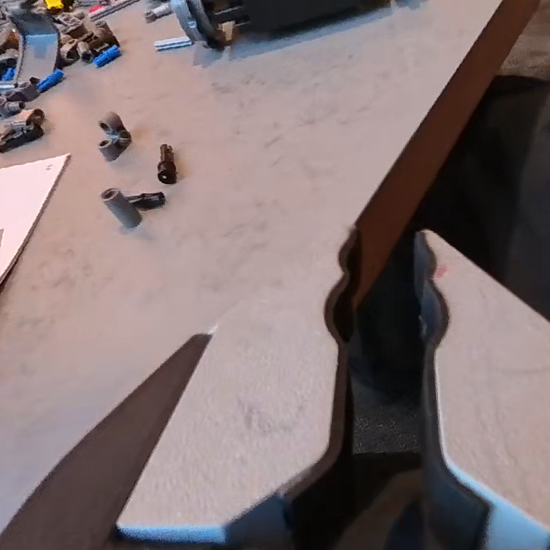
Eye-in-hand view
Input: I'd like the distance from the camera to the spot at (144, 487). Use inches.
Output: Approx. 2.9 in
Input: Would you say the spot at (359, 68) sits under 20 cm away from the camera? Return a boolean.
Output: False
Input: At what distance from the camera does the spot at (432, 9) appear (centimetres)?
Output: Approx. 25.3 cm
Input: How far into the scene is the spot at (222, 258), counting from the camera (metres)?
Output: Approx. 0.199 m
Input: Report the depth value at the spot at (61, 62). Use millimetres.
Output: Approx. 351 mm
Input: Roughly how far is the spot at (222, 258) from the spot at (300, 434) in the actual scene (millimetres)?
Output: Approx. 127 mm
